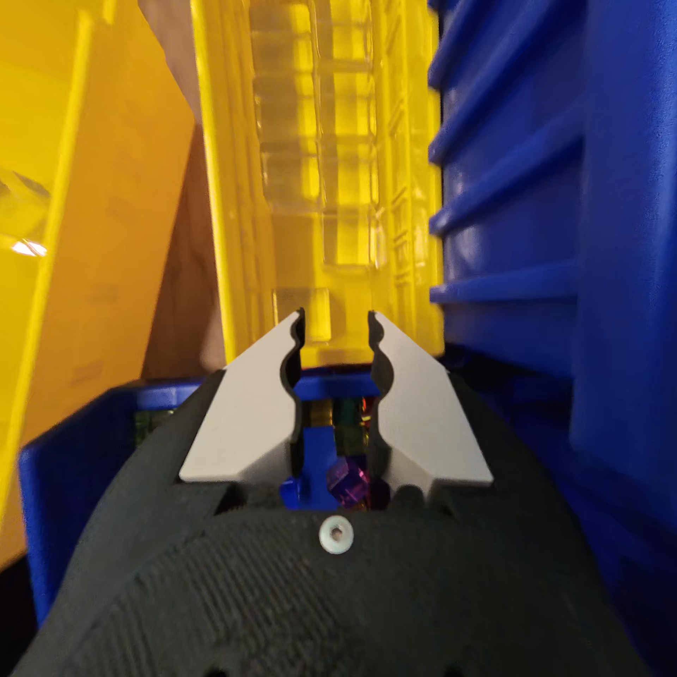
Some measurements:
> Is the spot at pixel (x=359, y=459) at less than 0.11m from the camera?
No.
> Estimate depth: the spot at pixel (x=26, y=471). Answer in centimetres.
12.5cm.
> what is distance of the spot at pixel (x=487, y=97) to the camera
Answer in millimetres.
88mm.
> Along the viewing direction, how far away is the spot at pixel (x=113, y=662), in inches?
1.5in.
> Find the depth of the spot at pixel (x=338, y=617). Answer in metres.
0.041m.
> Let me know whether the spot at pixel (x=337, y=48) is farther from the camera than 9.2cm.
Yes.
